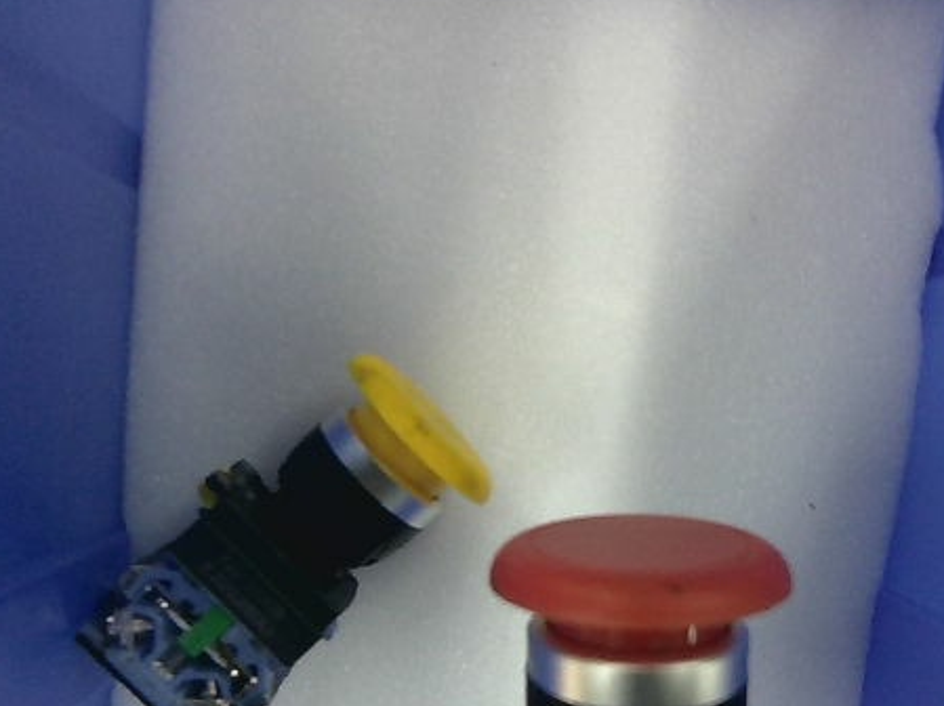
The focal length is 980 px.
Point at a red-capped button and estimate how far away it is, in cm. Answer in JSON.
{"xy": [657, 574], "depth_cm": 12.8}
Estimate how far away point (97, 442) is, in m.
0.193
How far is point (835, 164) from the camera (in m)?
0.218
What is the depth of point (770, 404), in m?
0.224
